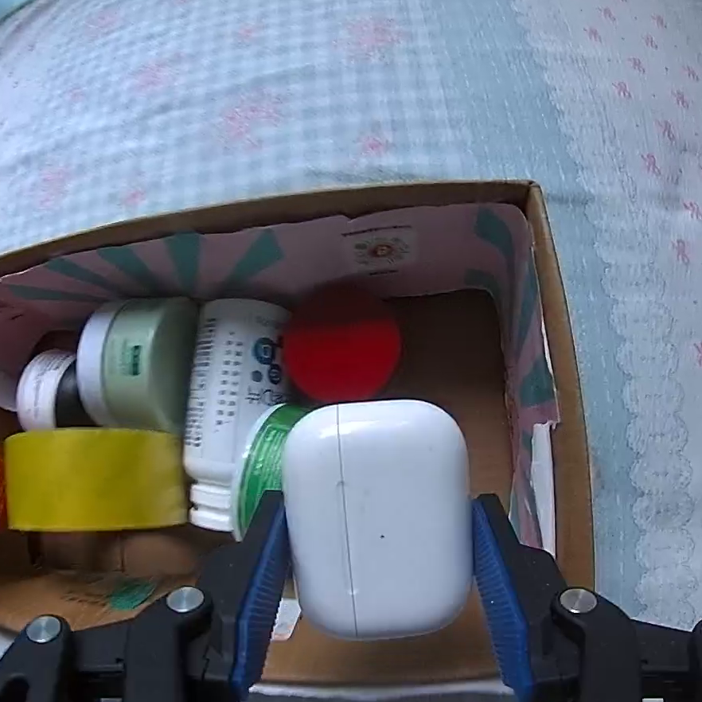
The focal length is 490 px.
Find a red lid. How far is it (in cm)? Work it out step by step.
Pixel: (344, 349)
Endpoints: (281, 353), (402, 336)
Span in pixels = √((402 - 281)² + (353 - 336)²) = 122 px
True span ≈ 5.7 cm
Depth = focal length × true span / span in pixels = 490 × 5.7 / 122 = 22.9 cm
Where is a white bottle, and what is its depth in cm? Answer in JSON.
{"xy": [234, 388], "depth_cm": 21.9}
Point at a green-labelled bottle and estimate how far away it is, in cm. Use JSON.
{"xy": [262, 468], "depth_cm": 19.5}
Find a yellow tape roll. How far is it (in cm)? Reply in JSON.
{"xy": [94, 477], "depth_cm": 19.2}
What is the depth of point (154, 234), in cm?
18.8
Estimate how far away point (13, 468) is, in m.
0.19
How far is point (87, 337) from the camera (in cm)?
21.3
